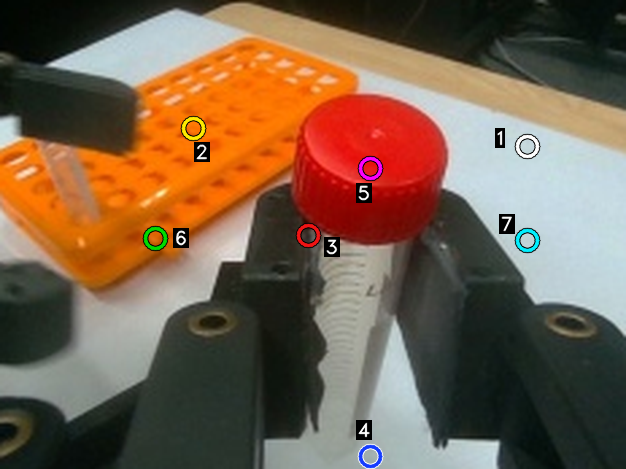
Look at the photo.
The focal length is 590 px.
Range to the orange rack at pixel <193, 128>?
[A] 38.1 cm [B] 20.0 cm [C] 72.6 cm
[A]
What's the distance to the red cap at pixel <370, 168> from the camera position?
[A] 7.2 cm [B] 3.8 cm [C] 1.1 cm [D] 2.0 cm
[A]
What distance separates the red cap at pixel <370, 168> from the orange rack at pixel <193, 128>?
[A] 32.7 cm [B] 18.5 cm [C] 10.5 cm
[A]
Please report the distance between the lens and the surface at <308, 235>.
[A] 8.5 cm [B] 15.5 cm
[A]
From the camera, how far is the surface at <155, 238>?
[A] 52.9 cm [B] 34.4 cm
[B]
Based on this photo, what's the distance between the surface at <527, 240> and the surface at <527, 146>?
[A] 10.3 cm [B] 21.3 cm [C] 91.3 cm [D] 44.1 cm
[A]
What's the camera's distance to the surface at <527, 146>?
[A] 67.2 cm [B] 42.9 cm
[B]
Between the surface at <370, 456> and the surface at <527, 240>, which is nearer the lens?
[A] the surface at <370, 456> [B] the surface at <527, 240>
[A]
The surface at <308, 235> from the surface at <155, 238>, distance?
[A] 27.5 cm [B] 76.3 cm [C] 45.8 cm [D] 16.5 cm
[A]
